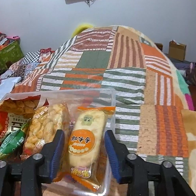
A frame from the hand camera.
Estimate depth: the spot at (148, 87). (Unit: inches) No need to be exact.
13 inches
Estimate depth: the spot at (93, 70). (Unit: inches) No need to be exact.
15 inches
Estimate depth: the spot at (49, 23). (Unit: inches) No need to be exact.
49 inches
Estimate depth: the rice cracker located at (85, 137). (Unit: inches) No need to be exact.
5 inches
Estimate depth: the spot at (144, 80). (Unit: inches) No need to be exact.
13 inches
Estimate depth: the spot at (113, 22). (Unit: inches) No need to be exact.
48 inches
